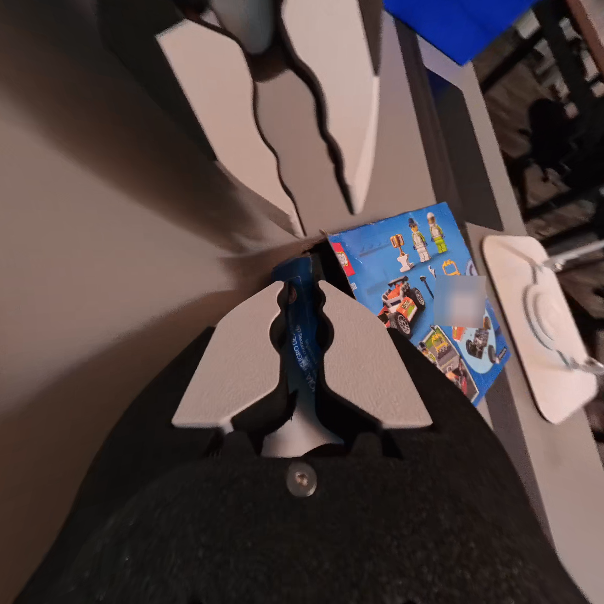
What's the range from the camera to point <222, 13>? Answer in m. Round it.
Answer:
0.11 m
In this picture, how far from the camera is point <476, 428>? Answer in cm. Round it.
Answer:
6 cm
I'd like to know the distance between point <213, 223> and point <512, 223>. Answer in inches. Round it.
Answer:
17 in
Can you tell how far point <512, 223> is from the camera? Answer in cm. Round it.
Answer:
37 cm
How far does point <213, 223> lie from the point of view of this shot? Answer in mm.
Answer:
172 mm
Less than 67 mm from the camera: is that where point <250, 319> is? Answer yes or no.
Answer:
No
